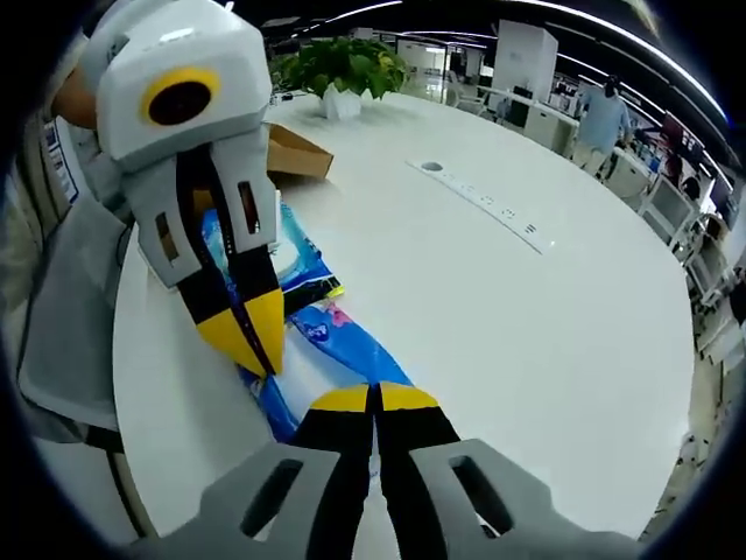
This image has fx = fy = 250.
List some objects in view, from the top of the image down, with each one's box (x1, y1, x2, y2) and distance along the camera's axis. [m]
cardboard box: [267, 124, 333, 178], 0.289 m
white power strip: [407, 161, 554, 254], 0.304 m

